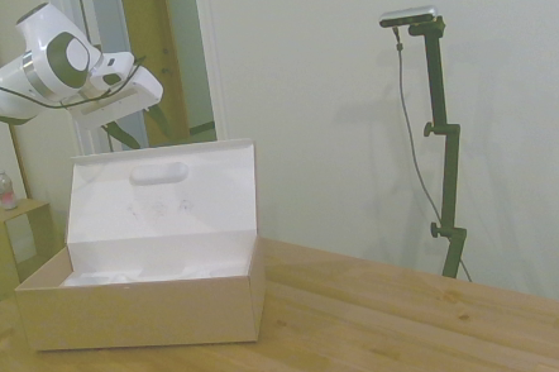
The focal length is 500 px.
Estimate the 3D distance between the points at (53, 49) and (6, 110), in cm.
13.1
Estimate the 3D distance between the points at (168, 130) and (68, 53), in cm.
28.2
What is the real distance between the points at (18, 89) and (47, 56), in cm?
7.7
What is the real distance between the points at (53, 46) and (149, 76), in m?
0.193
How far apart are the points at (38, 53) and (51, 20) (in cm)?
7.7
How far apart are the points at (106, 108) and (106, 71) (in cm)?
9.9
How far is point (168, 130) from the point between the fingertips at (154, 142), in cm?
5.4
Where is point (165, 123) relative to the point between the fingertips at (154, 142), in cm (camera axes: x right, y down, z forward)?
2.9, -3.7, -4.4
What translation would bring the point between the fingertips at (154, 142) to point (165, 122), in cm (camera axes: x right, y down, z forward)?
2.9, -4.0, -4.3
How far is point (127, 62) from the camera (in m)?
0.912
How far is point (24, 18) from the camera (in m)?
0.830
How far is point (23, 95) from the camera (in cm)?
81.0
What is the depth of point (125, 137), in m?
1.050
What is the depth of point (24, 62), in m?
0.800
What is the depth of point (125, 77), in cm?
90.4
